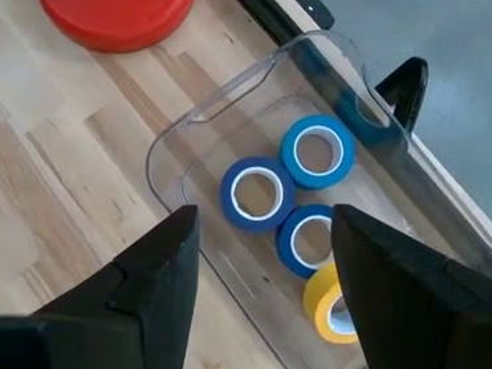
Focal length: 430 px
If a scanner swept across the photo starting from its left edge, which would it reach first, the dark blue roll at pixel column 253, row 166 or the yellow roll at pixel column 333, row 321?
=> the dark blue roll
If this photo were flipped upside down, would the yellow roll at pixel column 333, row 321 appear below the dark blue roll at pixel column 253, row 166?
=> no
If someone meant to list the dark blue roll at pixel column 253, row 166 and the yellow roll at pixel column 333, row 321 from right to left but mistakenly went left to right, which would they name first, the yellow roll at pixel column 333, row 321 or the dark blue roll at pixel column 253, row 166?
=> the dark blue roll
